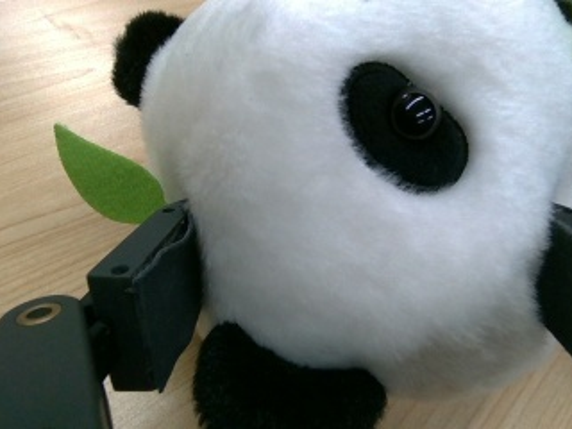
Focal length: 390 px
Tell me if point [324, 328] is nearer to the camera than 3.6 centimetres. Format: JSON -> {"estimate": false}
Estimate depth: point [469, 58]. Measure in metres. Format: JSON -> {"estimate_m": 0.067}
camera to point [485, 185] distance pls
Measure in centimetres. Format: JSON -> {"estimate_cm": 6.9}
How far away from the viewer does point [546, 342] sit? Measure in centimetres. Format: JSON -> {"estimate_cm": 8.0}
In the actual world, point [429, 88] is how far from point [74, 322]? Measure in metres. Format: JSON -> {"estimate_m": 0.073}
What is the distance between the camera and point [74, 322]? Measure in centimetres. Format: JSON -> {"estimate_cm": 6.4}
